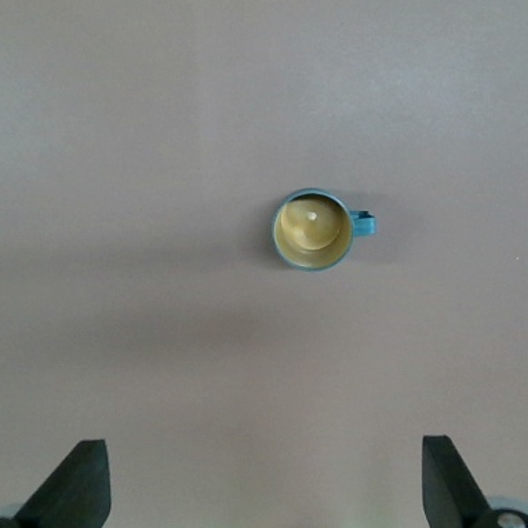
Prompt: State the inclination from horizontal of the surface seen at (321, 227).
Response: 6°.

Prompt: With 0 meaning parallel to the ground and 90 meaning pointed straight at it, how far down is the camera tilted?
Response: 77°.

